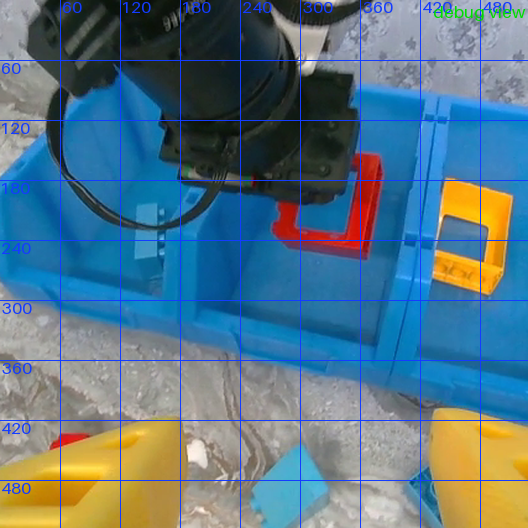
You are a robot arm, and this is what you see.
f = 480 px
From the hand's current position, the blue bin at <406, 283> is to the right.
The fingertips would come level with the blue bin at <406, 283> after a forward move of 19.1 centimetres.
